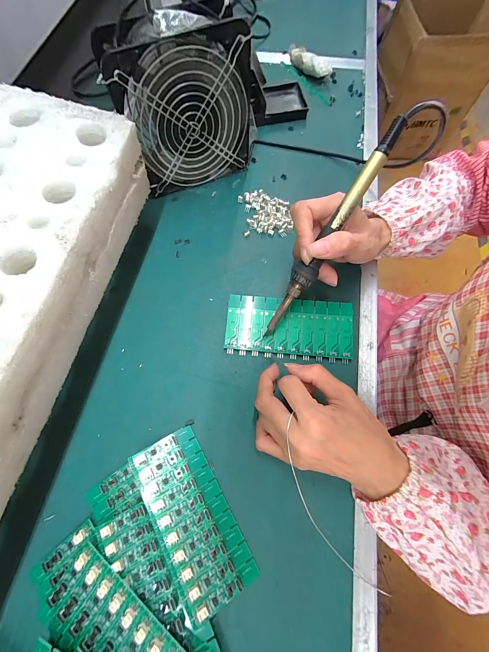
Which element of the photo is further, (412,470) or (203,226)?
(203,226)

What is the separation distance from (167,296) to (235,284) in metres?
0.09

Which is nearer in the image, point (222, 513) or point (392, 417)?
point (222, 513)

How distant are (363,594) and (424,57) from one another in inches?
69.47

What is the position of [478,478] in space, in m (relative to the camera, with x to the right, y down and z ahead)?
(0.193, 0.127, 0.211)

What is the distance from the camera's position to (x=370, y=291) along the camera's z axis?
30.8 cm

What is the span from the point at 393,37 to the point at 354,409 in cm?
192.2

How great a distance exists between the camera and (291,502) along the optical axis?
225mm

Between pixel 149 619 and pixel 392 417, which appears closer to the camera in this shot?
pixel 149 619

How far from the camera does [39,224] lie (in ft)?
0.64

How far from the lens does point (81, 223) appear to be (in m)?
0.20

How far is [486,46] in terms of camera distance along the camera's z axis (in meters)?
1.13

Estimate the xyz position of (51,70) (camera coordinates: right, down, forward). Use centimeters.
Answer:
(-37.0, -48.6, 49.1)

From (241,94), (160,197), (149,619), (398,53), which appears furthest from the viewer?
(398,53)

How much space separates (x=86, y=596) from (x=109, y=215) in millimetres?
324

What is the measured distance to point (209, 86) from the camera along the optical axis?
10.91 inches

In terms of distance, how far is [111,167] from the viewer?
0.751 ft

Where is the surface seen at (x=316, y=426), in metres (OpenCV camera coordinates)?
(0.054, 0.076, 0.188)

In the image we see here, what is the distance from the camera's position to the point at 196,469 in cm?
23.5

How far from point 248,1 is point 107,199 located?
2.215 ft

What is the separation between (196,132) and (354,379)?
0.34 m

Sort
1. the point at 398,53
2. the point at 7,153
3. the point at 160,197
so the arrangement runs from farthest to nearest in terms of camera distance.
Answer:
the point at 398,53 → the point at 160,197 → the point at 7,153

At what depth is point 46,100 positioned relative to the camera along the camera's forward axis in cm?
23.7
